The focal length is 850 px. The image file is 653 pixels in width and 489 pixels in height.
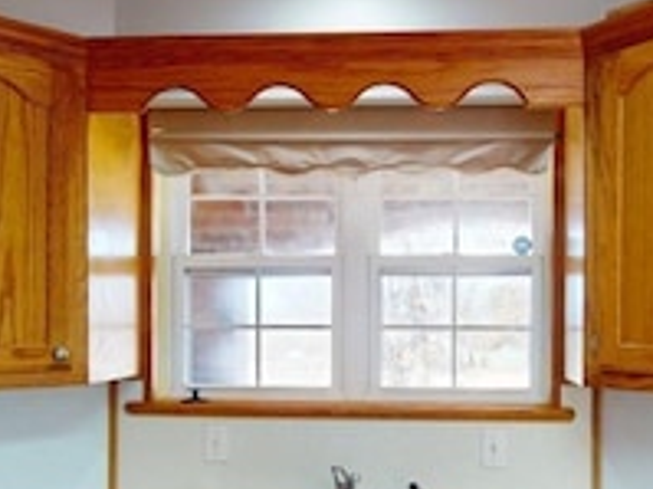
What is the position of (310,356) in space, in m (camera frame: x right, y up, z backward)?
(-0.04, -0.34, -2.55)

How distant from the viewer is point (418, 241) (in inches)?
99.2

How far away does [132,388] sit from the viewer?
99.7 inches

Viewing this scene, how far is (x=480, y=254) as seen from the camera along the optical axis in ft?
8.13

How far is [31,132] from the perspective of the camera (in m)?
2.10

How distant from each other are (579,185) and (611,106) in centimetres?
20

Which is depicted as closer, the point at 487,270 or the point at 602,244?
the point at 602,244

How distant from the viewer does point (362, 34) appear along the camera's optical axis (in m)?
2.15

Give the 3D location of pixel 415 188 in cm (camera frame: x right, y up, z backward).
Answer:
(28, 16, -253)

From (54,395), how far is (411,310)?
1.03m

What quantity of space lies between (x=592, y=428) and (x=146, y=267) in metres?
1.35

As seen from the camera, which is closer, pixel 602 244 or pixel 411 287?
pixel 602 244

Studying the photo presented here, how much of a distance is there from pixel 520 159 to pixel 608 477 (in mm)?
904

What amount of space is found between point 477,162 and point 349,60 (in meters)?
0.47

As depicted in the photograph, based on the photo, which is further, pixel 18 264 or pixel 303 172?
pixel 303 172

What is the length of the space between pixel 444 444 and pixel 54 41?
4.73 ft

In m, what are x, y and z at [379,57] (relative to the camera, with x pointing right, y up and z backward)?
(0.14, 0.45, -2.14)

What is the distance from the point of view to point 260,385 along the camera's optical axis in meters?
2.55

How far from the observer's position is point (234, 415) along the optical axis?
2.43 m

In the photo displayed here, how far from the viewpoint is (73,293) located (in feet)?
7.01

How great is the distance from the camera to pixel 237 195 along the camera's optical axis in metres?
2.64
